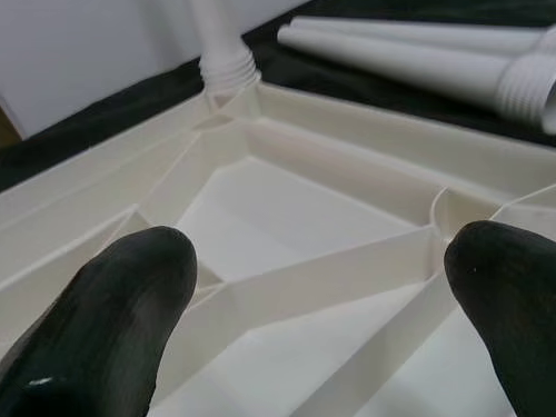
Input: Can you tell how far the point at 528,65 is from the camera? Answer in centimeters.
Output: around 29.4 cm
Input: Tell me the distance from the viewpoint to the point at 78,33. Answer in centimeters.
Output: around 50.4 cm
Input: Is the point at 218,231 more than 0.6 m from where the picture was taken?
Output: no
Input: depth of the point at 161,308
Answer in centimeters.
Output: around 8.4 cm
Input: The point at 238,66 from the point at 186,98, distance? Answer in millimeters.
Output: around 84 mm
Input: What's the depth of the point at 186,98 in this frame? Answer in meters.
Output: around 0.440 m
